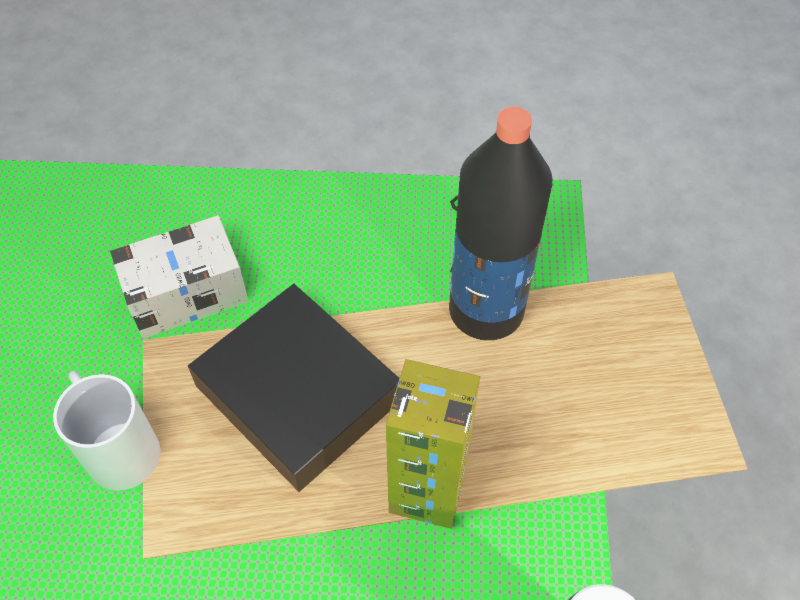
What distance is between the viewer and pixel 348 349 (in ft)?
3.198

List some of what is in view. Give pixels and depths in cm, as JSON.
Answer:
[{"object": "box", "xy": [429, 441], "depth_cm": 75.5}]

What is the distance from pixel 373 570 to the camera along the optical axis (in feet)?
2.951

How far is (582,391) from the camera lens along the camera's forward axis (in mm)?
1003

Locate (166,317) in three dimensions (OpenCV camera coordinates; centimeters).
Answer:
(-26.3, 2.0, 102.7)

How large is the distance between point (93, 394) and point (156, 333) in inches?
5.73

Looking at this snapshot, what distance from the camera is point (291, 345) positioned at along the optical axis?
97.7cm

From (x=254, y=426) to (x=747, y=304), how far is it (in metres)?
1.356

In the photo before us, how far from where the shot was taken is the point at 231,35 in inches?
94.37

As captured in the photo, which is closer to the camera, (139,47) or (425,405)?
(425,405)

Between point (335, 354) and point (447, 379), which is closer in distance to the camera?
point (447, 379)

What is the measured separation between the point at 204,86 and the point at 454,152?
0.660 meters

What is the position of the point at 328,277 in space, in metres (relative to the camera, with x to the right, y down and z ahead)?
(-0.085, -0.027, 1.087)

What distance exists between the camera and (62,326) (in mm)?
1051

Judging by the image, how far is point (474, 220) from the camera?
34.20 inches

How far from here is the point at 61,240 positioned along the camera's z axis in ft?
3.666

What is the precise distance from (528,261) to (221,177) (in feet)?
1.479

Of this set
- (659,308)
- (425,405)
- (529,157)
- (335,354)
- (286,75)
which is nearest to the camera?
(425,405)
